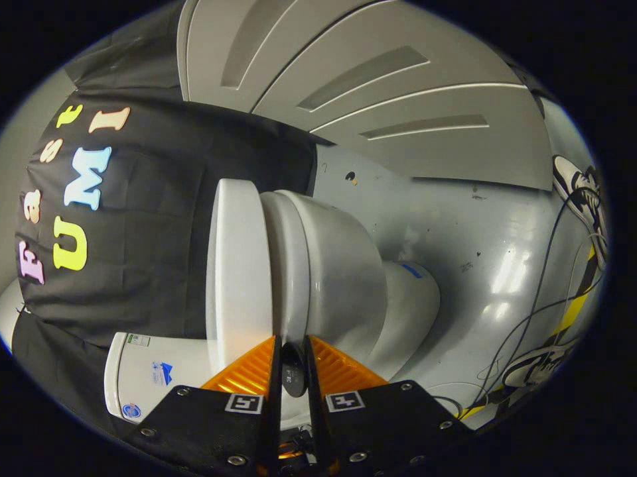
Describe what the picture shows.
A fisheye view shows a gripper with orange fingers in front of a white toilet, with colorful letters on black cloth to the left and grey panels above.
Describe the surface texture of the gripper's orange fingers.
ridged
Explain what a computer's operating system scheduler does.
It decides which program gets to use the processor and when.
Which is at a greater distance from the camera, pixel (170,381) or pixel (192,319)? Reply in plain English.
Comparing pixel (192,319) and pixel (170,381), the more distant object is pixel (192,319).
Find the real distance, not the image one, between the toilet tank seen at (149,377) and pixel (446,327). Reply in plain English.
In the real scene, the toilet tank seen at (149,377) and pixel (446,327) are separated by 0.615m, point to point.
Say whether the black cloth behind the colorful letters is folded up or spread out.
spread out
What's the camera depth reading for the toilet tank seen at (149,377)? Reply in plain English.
In this image, the depth of the toilet tank seen at (149,377) is roughly 0.228m.
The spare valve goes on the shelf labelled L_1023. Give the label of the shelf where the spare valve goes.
L_1023
